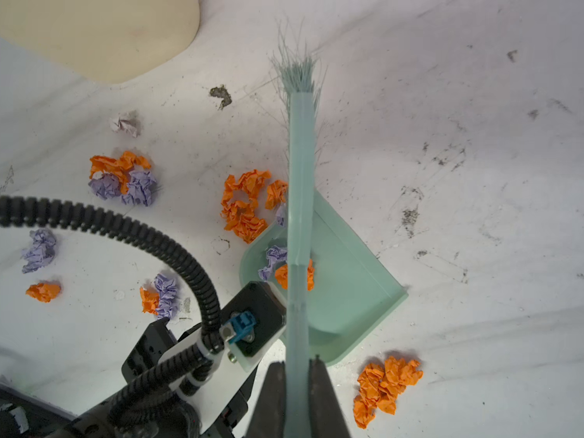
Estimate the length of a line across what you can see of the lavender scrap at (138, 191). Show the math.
Physical span ≈ 4.0 cm
Opposite edges: (136, 203), (142, 171)
Span in the image = √((142 - 136)² + (203 - 171)²) = 33 px
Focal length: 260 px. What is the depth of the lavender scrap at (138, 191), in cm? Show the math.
Depth = focal length · physical span / span in the image = 260 · 4.0 / 33 = 31.5 cm
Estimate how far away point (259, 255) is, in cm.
30.4
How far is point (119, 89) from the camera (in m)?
0.352
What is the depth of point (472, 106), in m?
0.256
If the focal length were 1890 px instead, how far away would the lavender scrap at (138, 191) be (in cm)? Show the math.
Depth = focal length · physical span / span in the image = 1890 · 4.0 / 33 = 229.1 cm
